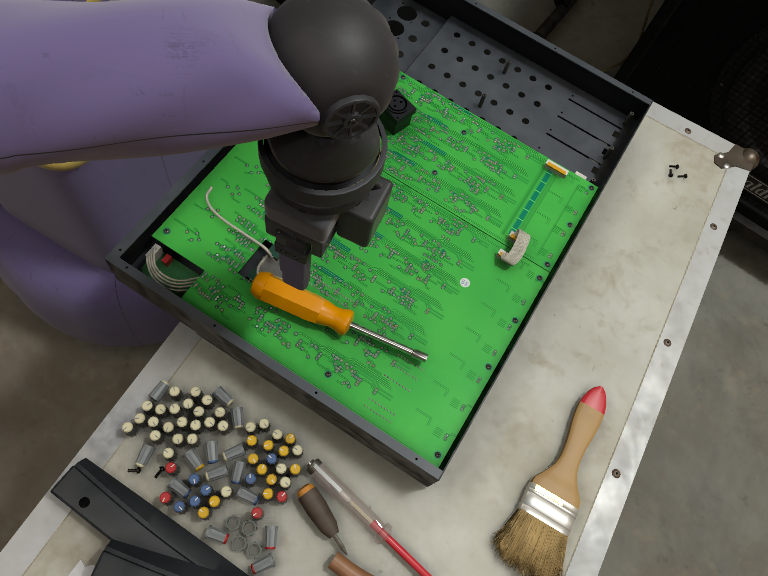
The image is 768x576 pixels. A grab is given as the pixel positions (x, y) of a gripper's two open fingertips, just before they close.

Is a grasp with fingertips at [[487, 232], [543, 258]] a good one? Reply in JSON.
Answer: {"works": true}

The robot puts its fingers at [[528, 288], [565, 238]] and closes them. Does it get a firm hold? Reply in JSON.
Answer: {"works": false, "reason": "misses"}

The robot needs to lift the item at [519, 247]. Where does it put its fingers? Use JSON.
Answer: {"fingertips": [[493, 238], [531, 262]]}

